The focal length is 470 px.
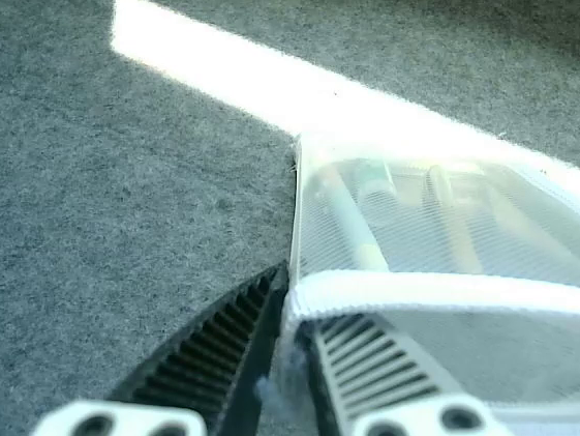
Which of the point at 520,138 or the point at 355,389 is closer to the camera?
the point at 355,389

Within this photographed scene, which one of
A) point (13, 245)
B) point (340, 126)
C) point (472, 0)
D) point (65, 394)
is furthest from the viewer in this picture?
point (472, 0)

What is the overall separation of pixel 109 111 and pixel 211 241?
0.113 metres

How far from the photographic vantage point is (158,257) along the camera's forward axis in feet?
0.878

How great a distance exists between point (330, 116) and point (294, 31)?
2.99 inches

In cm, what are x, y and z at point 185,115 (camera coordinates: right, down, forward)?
(-6.8, -6.7, 30.4)

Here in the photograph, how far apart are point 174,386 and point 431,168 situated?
239 mm

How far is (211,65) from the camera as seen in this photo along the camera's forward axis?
0.320 m

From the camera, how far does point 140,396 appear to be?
3.26 inches

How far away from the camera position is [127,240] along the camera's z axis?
271mm

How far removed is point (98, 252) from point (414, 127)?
0.209 metres

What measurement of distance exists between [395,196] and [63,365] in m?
0.202

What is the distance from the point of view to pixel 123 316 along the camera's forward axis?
25.5 centimetres

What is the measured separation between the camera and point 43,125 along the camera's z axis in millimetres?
298

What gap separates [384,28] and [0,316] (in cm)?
30.4

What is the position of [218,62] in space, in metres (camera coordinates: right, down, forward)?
(-0.049, -0.107, 0.322)

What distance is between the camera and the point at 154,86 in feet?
1.023

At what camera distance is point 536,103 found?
0.318 meters

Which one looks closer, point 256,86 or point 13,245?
point 13,245

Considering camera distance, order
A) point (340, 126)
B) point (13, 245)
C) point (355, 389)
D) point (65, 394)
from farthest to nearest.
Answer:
point (340, 126), point (13, 245), point (65, 394), point (355, 389)

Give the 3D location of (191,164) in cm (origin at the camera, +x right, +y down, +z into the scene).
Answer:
(-6.1, -3.3, 29.1)

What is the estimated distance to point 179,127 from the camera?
30.1 centimetres

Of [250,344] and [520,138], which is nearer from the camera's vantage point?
[250,344]
